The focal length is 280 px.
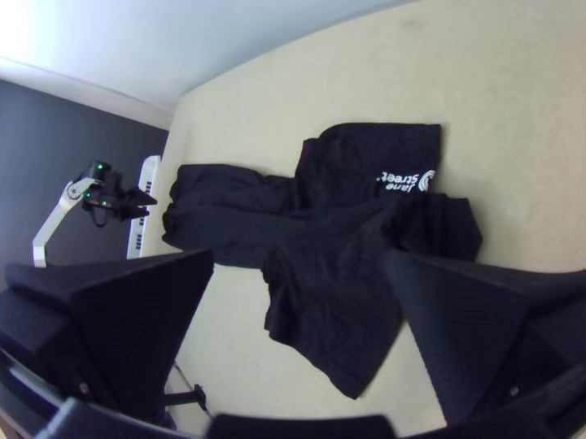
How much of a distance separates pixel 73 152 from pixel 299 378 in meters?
1.826

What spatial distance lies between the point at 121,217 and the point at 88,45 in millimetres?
572

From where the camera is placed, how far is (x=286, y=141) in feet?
1.285

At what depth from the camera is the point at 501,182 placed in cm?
17.9

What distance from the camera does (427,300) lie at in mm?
78

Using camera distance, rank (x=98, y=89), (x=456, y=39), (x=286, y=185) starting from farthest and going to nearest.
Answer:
1. (x=98, y=89)
2. (x=286, y=185)
3. (x=456, y=39)

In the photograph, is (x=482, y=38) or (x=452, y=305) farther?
(x=482, y=38)

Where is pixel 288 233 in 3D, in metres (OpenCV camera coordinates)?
(-0.005, 0.015, 0.303)

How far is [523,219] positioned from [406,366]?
0.537 feet

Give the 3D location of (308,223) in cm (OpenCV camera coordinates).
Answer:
(1.6, 0.5, 28.2)

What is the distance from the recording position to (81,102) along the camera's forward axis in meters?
1.261

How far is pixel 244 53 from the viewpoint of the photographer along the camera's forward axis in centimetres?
57.1

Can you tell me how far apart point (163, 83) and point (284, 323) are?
36.61 inches

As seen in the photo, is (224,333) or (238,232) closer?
(238,232)

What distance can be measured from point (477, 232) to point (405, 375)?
14.7 centimetres

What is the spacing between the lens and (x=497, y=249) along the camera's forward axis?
0.178 meters

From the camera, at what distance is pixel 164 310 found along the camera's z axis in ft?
0.236

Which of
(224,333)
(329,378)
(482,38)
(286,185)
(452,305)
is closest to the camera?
(452,305)

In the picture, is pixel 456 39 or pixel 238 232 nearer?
pixel 456 39

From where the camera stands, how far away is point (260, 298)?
391 millimetres

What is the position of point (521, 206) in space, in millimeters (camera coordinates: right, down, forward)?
(178, -4, 165)

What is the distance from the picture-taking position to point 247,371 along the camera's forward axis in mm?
394
